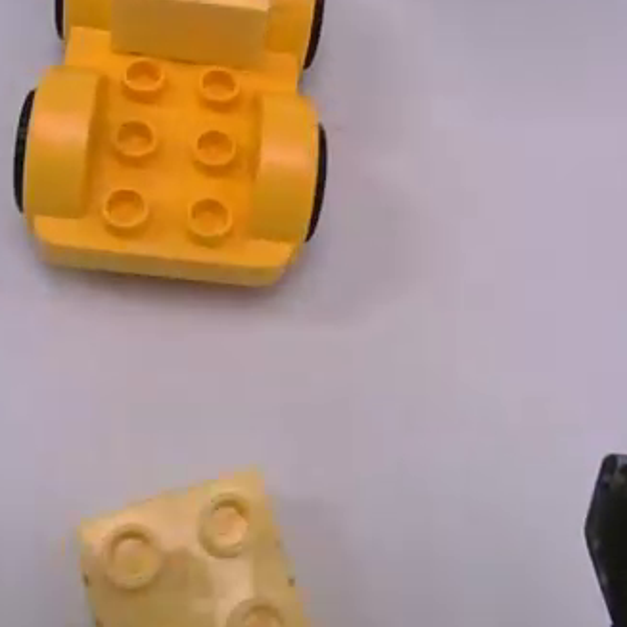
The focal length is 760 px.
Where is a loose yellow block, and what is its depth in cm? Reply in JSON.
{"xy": [196, 585], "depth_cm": 11.7}
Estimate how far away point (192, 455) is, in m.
0.146
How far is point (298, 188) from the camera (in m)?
0.143
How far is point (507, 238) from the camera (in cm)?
17.7
